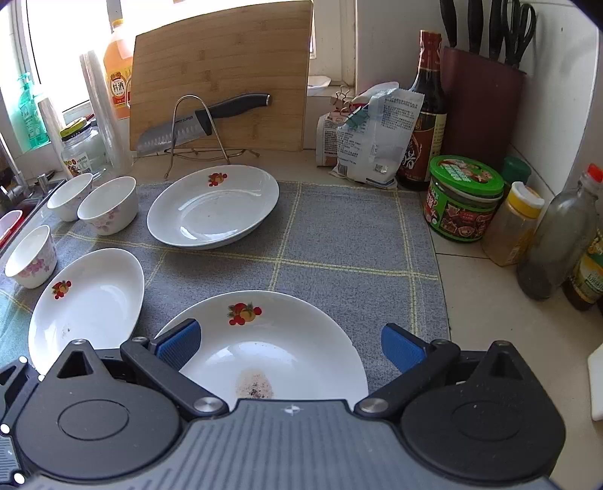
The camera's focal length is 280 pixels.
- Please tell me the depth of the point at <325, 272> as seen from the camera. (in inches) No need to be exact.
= 12
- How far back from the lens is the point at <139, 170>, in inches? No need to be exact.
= 20
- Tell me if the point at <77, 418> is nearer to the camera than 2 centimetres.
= Nope.
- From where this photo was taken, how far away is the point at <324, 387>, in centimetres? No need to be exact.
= 20
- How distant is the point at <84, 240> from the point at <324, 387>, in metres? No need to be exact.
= 0.43
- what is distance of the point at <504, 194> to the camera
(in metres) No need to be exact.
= 0.27
